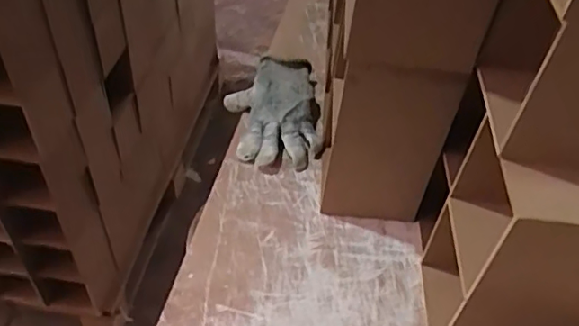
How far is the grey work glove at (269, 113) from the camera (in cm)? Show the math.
Endpoints: (267, 55), (267, 166)
Actual size ≈ 14.4 cm
Size in the image = 166 − 55 = 111 px
Focal length ≈ 560 px
Depth = focal length × actual size / size in the image = 560 × 14.4 / 111 = 72.6 cm
